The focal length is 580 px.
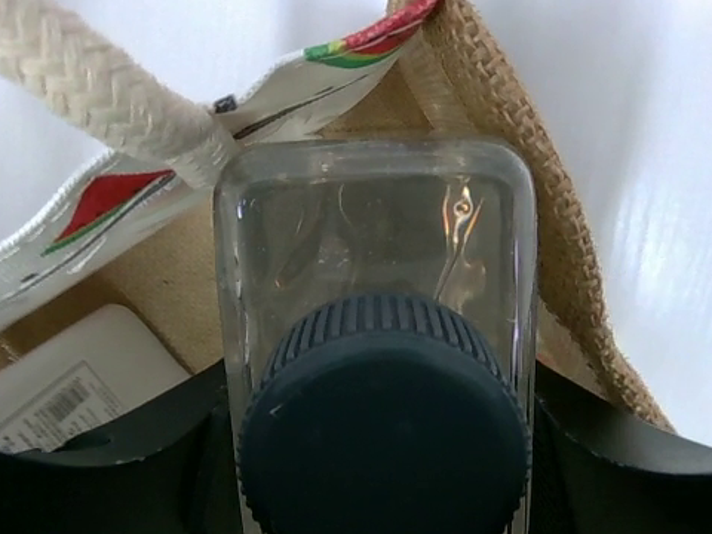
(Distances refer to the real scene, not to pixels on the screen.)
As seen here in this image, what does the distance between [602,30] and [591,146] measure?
45mm

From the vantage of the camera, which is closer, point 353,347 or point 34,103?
point 353,347

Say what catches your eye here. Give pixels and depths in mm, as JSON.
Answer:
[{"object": "matt ribbed cap", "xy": [384, 459], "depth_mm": 69}, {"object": "bottle", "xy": [370, 244], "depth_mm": 86}]

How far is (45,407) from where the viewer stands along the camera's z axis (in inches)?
7.02

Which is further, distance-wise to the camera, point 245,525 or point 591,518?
point 245,525

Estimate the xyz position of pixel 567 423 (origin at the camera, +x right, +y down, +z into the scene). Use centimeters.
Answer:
(3.0, 2.2, 8.1)

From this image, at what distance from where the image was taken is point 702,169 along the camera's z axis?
0.760ft

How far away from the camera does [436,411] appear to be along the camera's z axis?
2.66 inches

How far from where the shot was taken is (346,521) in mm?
70

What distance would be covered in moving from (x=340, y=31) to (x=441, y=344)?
7.39 inches

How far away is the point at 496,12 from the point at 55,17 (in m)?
0.196

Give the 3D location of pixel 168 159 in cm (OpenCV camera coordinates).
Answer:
(-2.6, -1.5, 8.0)

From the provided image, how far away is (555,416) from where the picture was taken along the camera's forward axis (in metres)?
0.084

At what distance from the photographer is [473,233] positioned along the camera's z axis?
0.085 metres

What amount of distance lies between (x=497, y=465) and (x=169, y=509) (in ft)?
0.124

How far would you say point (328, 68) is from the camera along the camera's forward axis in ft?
0.291

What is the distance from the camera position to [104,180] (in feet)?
0.303

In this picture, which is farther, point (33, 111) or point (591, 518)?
point (33, 111)
